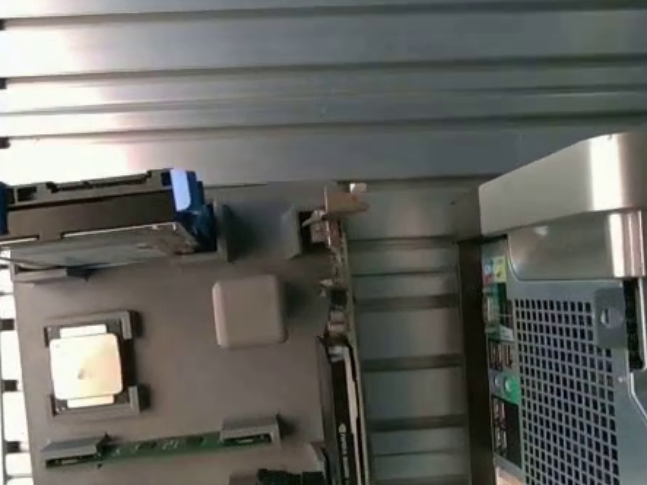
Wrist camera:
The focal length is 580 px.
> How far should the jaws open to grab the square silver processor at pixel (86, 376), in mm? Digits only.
42
